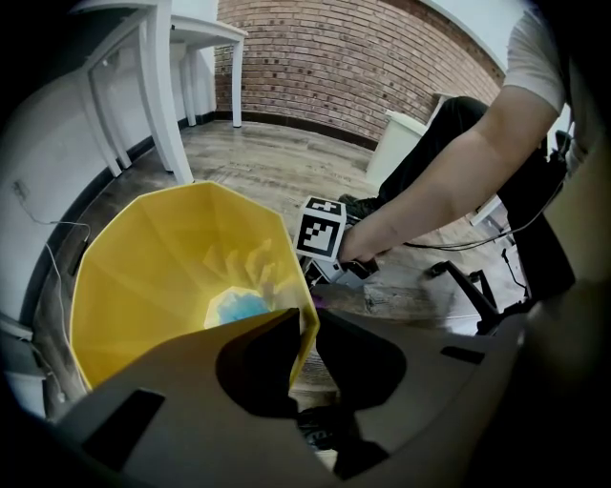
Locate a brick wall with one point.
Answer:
(364, 57)

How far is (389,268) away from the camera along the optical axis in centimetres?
47.1

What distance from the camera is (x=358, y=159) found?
96.3cm

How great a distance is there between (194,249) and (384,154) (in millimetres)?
903

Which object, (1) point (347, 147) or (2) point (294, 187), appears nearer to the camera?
(2) point (294, 187)

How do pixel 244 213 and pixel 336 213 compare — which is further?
pixel 336 213

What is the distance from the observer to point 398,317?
1.242 feet

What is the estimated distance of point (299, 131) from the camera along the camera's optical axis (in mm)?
1091

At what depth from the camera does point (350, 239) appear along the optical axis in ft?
0.714

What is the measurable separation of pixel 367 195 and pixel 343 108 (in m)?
0.908

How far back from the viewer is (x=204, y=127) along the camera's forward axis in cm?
92.6

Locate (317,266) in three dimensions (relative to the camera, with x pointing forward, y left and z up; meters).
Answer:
(0.212, -0.018, -0.039)

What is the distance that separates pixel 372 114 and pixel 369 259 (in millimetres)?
1377

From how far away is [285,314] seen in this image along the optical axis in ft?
0.287

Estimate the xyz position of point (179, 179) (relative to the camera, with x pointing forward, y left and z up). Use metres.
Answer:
(0.459, 0.519, 0.253)

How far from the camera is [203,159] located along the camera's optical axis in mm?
639

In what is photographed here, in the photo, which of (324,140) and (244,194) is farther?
(324,140)

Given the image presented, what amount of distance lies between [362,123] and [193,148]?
132.9 cm
